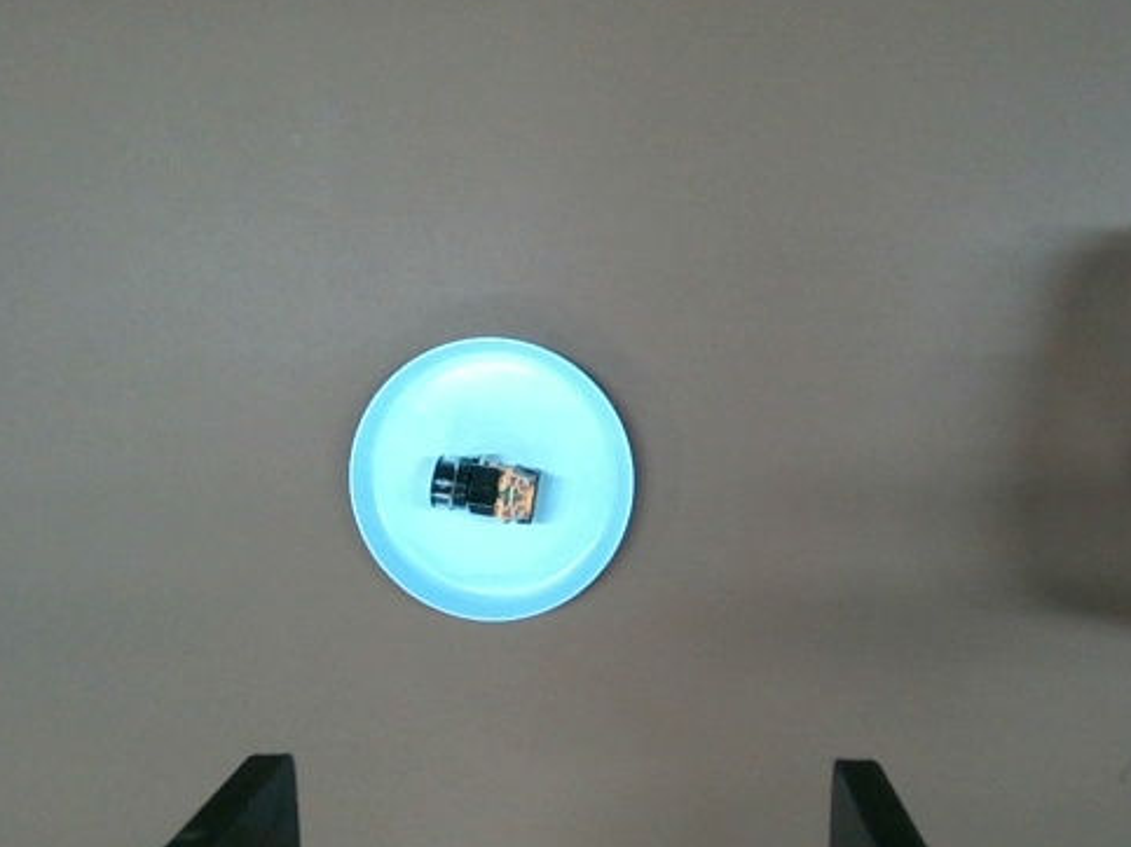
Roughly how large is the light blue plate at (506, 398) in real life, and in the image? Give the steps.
Actual size: about 18.6 cm
Edges: (350, 480), (633, 480)
Size in the image = 633 - 350 = 283 px
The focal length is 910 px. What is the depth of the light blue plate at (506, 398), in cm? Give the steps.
Depth = focal length * actual size / size in the image = 910 * 18.6 / 283 = 59.8 cm
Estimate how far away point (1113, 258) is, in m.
0.58
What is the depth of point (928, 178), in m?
0.58
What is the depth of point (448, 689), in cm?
62.5
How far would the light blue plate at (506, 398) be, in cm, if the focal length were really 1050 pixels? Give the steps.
Depth = focal length * actual size / size in the image = 1050 * 18.6 / 283 = 69.0 cm
